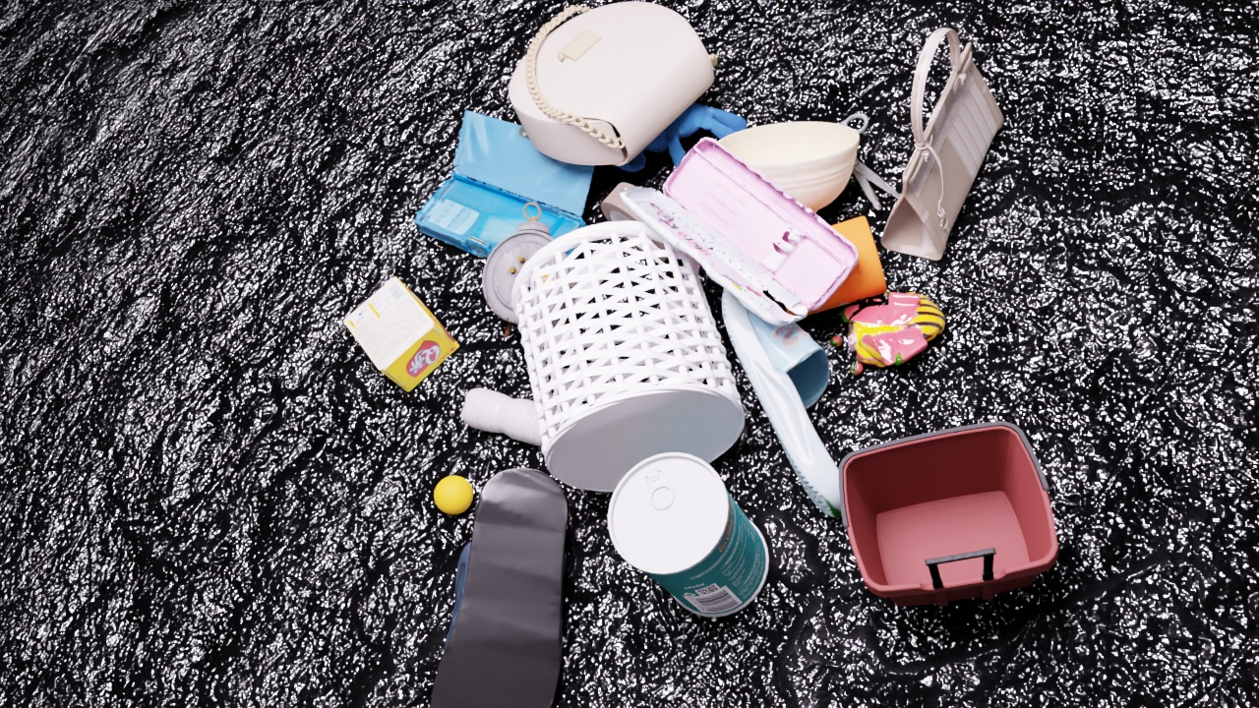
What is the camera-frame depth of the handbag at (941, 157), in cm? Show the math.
Edges: (954, 30), (909, 255)
Real size across the view ~ 21.6 cm
Size in the image = sqrt((954 - 909)**2 + (255 - 30)**2) = 229 px
Focal length ~ 900 px
Depth = focal length * real size / size in the image = 900 * 21.6 / 229 = 84.9 cm
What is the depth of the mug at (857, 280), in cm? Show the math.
Edges: (811, 311), (886, 288)
Real size across the view ~ 7.8 cm
Size in the image = sqrt((886 - 811)**2 + (311 - 288)**2) = 78 px
Depth = focal length * real size / size in the image = 900 * 7.8 / 78 = 90.0 cm
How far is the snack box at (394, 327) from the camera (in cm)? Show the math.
Edges: (366, 298), (432, 371)
Real size across the view ~ 11.5 cm
Size in the image = sqrt((432 - 366)**2 + (371 - 298)**2) = 98 px
Depth = focal length * real size / size in the image = 900 * 11.5 / 98 = 105.6 cm
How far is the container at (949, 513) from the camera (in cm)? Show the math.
Edges: (848, 538), (1049, 496)
Real size across the view ~ 15.4 cm
Size in the image = sqrt((1049 - 848)**2 + (538 - 496)**2) = 205 px
Depth = focal length * real size / size in the image = 900 * 15.4 / 205 = 67.6 cm
